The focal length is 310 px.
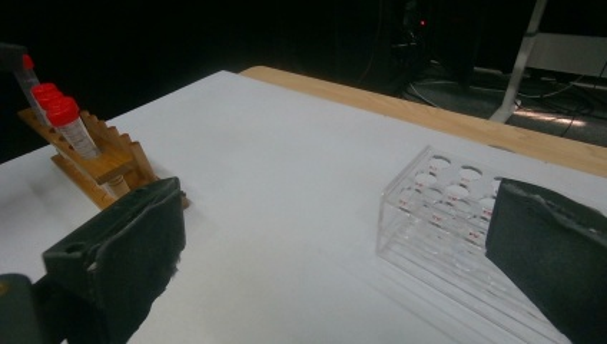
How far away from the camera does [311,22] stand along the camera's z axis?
1551mm

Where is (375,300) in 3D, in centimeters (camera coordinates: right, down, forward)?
(5.6, 10.0, 24.0)

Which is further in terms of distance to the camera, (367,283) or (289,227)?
(289,227)

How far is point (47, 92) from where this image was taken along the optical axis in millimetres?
293

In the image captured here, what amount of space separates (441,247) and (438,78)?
78.32 inches

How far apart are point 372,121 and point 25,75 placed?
40.7cm

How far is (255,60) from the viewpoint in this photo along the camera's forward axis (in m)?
1.60

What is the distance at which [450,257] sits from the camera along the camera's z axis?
0.852ft

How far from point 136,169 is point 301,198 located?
18.4 centimetres

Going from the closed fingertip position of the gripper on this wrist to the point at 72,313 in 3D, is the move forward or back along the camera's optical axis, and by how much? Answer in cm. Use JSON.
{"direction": "back", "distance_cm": 5.5}

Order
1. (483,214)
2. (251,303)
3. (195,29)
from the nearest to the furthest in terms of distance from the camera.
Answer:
(483,214), (251,303), (195,29)

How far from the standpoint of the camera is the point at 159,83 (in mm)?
1144

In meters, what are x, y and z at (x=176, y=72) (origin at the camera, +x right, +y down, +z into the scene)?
(-0.488, -0.384, 1.202)

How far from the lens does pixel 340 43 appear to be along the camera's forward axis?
1.54 m

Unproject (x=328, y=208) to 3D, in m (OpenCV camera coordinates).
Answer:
(0.027, 0.038, 0.322)

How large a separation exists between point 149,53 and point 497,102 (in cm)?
170.6

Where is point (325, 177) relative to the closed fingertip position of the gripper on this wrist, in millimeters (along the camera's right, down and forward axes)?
(18, 0, 250)

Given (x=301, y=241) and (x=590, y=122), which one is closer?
(x=301, y=241)

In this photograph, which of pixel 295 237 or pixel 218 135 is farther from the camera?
pixel 218 135

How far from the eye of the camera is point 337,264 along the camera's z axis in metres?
0.27

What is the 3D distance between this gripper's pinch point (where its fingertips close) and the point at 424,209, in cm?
13.0

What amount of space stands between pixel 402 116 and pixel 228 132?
10.73 inches

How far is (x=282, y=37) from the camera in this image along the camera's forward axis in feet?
5.30

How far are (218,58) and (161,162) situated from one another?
109.2 cm

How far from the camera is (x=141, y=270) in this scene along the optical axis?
67mm

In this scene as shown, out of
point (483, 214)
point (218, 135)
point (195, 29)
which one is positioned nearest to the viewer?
point (483, 214)

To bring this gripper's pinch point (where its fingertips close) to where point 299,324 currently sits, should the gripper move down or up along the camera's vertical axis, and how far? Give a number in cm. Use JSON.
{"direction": "down", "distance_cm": 10.8}
